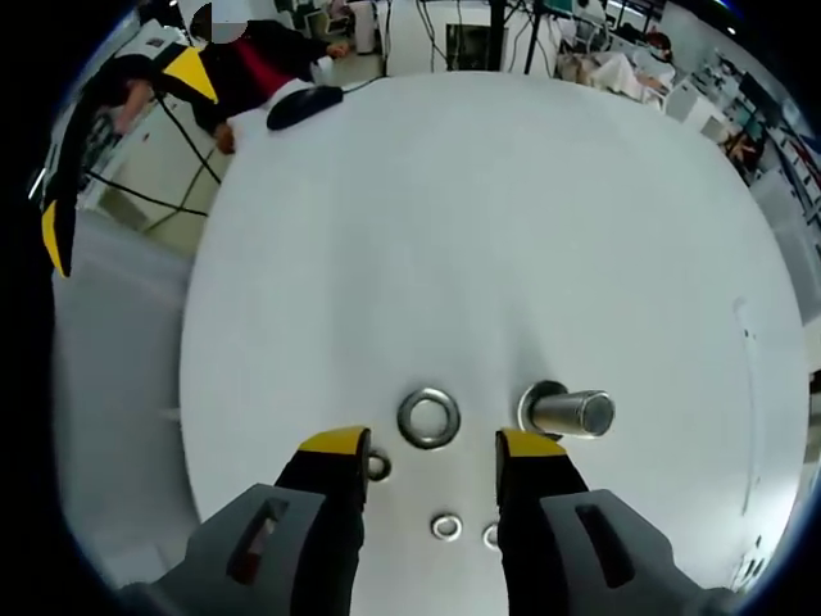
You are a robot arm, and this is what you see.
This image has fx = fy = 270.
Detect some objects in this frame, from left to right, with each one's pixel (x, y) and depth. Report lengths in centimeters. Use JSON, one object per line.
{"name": "black computer mouse", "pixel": [296, 107], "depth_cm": 24.8}
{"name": "metal ring", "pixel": [377, 454], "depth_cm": 14.0}
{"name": "metal ring", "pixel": [425, 394], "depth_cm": 15.0}
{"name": "metal ring", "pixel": [438, 522], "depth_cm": 12.3}
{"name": "metal ring", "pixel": [490, 533], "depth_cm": 11.9}
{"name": "metal ring", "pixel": [539, 389], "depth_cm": 13.3}

